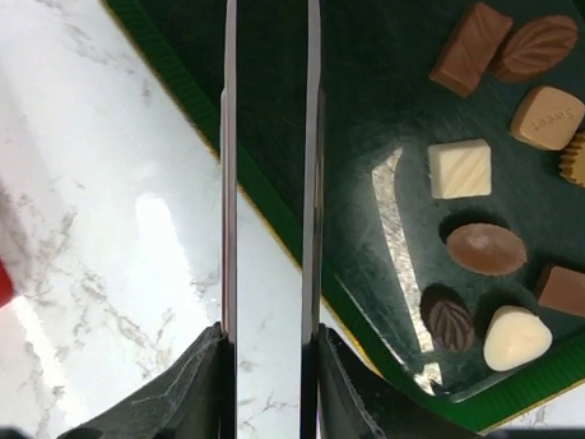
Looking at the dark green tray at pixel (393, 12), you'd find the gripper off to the left in this shot.
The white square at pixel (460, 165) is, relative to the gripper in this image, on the right.
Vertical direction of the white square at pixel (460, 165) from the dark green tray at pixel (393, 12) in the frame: down
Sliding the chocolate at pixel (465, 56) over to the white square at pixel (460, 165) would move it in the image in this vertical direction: down.
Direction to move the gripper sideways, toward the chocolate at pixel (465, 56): right.
